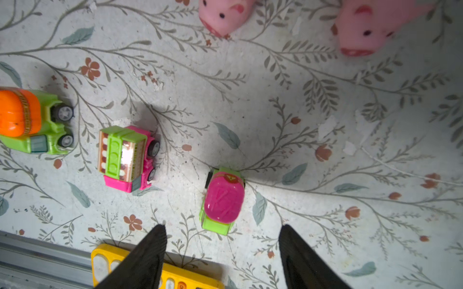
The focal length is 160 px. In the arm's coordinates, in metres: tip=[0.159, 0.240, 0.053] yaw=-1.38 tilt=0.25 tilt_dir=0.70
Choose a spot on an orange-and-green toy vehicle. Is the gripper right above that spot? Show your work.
Orange-and-green toy vehicle: at (32, 110)
Spot straight below the gripper: (224, 217)
Offset right in the picture ≈ -0.132 m
Offset up in the picture ≈ 0.063 m
Picture right, in the arm's axes = (cos(yaw), sin(yaw)) = (cos(-1.38), sin(-1.38)) = (0.190, -0.982)
Picture up, in the arm's axes = (-sin(yaw), cos(yaw)) = (0.982, 0.190)
Move = offset right * picture right + offset up * picture up = -0.132 * (0.190, -0.982) + 0.063 * (0.982, 0.190) = (0.037, 0.142) m
Goal = tip + move = (0.159, 0.240) + (0.037, 0.142) = (0.196, 0.382) m
Distance to move = sqrt(0.037^2 + 0.142^2) = 0.147 m
Lined up (within 0.02 m)? 0.147 >= 0.02, so no
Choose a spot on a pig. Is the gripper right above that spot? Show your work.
Pig: at (224, 15)
Spot straight below the gripper: (224, 217)
Offset right in the picture ≈ -0.002 m
Offset up in the picture ≈ 0.113 m
Picture right, in the arm's axes = (cos(yaw), sin(yaw)) = (cos(-1.38), sin(-1.38)) = (0.190, -0.982)
Picture up, in the arm's axes = (-sin(yaw), cos(yaw)) = (0.982, 0.190)
Move = offset right * picture right + offset up * picture up = -0.002 * (0.190, -0.982) + 0.113 * (0.982, 0.190) = (0.111, 0.023) m
Goal = tip + move = (0.159, 0.240) + (0.111, 0.023) = (0.270, 0.263) m
Distance to move = sqrt(0.111^2 + 0.023^2) = 0.113 m
Lined up (within 0.02 m)? 0.113 >= 0.02, so no
